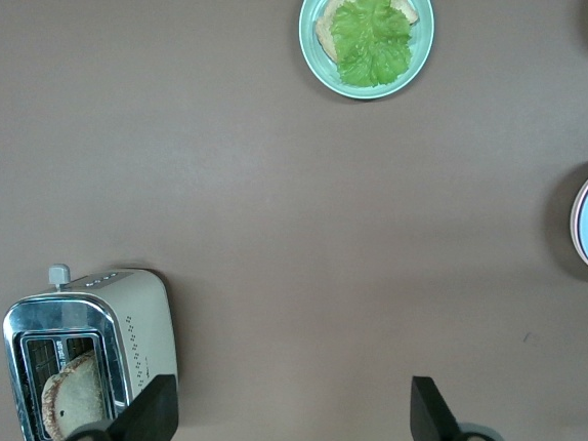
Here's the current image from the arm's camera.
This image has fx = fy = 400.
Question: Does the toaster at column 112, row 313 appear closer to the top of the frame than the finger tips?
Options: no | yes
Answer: yes

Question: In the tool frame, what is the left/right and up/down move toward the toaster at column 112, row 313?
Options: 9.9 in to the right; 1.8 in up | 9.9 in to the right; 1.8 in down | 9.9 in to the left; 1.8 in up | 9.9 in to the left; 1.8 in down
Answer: 9.9 in to the left; 1.8 in down

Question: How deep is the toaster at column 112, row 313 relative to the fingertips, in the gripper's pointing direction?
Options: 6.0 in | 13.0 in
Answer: 13.0 in

